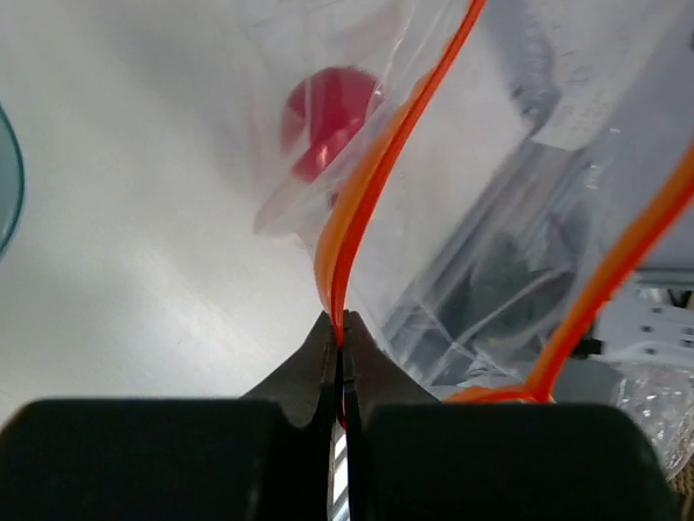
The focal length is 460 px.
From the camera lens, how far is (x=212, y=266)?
1.230ft

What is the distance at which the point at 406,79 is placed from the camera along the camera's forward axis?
48.1 cm

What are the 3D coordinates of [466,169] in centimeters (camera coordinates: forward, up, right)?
(53.2, 10.7, 13.9)

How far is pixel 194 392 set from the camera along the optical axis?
36.7 centimetres

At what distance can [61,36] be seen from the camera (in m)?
0.32

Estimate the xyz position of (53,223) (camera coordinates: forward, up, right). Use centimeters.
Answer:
(31.7, 2.6, -20.5)

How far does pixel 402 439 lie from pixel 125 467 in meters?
0.02

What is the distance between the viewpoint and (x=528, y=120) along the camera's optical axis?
59.0cm

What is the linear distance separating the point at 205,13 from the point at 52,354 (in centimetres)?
28.9

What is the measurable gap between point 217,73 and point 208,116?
0.04 m

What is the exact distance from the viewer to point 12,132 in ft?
0.80

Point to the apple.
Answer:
(325, 121)

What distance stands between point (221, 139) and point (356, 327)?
302mm

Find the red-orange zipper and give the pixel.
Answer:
(377, 175)

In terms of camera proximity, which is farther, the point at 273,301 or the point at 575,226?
the point at 575,226

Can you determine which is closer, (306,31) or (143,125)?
(143,125)

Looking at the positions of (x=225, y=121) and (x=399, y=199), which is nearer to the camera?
(x=225, y=121)

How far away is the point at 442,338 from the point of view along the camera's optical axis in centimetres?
50.2

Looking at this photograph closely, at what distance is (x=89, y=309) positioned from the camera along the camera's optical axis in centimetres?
32.8
